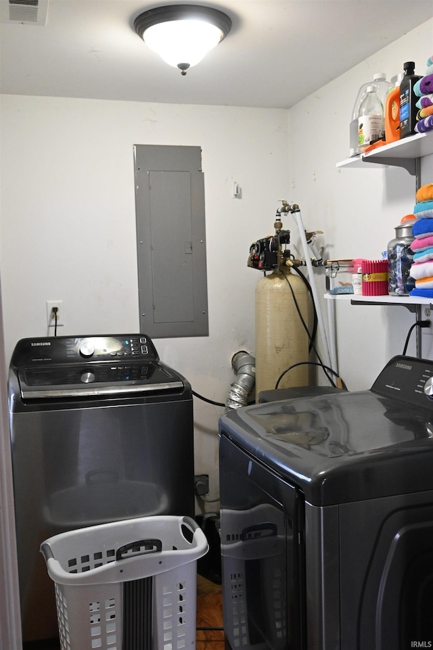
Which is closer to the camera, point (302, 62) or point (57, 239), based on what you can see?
point (302, 62)

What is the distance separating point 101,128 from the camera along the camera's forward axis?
110 inches

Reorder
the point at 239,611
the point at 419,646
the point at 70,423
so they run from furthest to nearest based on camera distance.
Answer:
the point at 70,423
the point at 239,611
the point at 419,646

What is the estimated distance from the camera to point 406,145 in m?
1.76

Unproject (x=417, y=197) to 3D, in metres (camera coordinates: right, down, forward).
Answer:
(0.60, -0.38, 1.70)

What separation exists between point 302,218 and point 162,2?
1378 mm

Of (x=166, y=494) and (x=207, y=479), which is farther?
(x=207, y=479)

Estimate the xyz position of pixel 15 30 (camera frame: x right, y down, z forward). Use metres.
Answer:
(-0.68, -1.00, 1.93)

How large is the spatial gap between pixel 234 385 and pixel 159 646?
1336 mm

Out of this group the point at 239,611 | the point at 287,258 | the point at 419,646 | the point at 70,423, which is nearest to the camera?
the point at 419,646

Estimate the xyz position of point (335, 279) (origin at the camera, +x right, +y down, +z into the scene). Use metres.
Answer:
(0.48, -0.18, 2.28)

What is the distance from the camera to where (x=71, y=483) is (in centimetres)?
208

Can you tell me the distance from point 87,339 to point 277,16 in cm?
153

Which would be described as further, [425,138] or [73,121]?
[73,121]

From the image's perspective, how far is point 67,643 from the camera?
1.79 metres

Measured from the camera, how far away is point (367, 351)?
7.82 feet

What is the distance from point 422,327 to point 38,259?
5.86 feet

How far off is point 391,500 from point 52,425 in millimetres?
1263

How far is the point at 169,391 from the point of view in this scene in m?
2.19

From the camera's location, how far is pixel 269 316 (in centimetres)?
268

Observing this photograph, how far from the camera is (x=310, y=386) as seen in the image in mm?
2447

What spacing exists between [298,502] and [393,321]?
3.74 ft

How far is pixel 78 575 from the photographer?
172 centimetres
